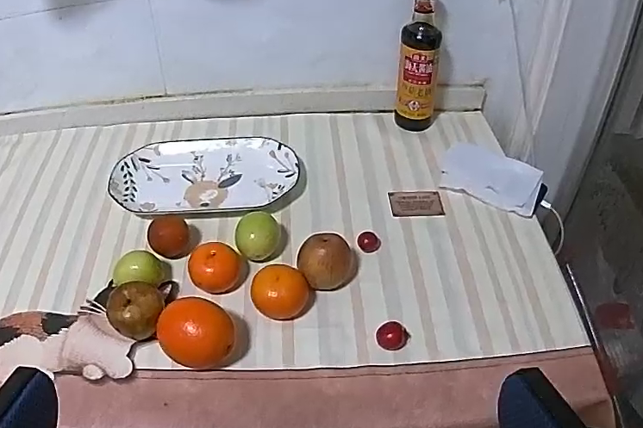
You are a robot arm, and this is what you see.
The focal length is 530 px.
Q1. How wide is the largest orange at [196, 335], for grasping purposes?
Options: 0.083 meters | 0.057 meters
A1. 0.083 meters

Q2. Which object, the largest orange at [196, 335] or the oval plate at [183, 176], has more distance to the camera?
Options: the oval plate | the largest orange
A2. the oval plate

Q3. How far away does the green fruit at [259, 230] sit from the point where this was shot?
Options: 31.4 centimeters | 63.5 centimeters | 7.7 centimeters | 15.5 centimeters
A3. 63.5 centimeters

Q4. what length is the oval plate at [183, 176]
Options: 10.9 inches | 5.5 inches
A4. 10.9 inches

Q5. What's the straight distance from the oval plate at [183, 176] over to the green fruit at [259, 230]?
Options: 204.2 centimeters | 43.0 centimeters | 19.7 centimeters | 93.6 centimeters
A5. 19.7 centimeters

